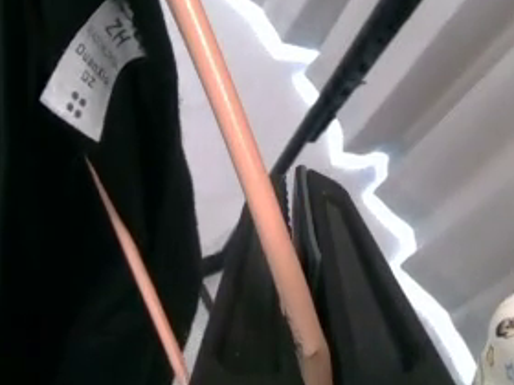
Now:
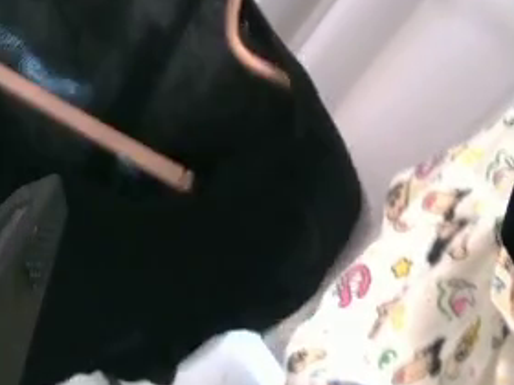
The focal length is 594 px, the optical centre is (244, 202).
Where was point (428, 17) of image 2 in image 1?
out of view
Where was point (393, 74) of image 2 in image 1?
out of view
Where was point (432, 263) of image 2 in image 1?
out of view
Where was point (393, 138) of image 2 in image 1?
out of view
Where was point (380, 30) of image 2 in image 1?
out of view
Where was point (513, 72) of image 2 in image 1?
out of view
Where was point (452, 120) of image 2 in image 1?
out of view
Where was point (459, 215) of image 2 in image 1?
out of view
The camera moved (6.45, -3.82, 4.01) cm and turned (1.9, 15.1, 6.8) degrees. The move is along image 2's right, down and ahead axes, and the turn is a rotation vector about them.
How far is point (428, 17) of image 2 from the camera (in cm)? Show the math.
Match in image 1: out of view, so can't triangulate
Depth by eye ~ 98.9 cm
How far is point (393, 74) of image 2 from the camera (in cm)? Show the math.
Match in image 1: out of view, so can't triangulate
Depth by eye ~ 106.4 cm
